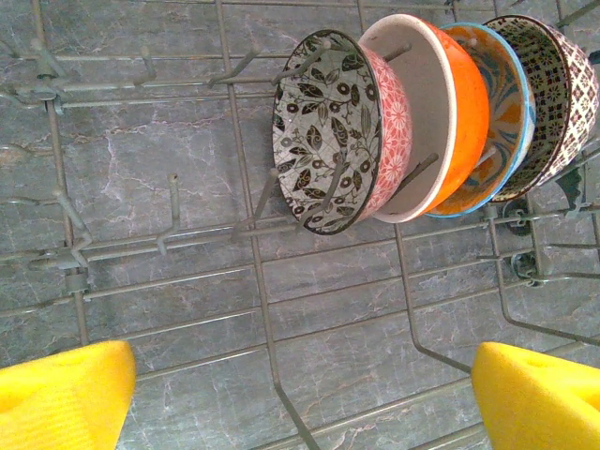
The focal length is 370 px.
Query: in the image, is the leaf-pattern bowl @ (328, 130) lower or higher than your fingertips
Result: higher
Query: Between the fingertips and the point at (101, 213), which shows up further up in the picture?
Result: the point at (101, 213)
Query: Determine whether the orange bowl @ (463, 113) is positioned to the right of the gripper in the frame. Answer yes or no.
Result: yes
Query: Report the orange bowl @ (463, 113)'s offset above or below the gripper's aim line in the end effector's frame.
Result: up: 4.3 centimeters
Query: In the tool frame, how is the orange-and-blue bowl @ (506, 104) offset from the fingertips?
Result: right: 11.7 centimeters, then up: 4.1 centimeters, then forward: 15.1 centimeters
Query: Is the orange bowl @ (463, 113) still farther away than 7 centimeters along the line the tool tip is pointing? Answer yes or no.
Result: yes
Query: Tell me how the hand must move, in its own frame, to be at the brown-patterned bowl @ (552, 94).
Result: right: 13.6 centimeters, then up: 4.8 centimeters, then forward: 14.1 centimeters
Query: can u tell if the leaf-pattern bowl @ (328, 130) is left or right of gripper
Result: right
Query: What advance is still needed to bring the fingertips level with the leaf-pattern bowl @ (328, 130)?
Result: approx. 20.3 centimeters
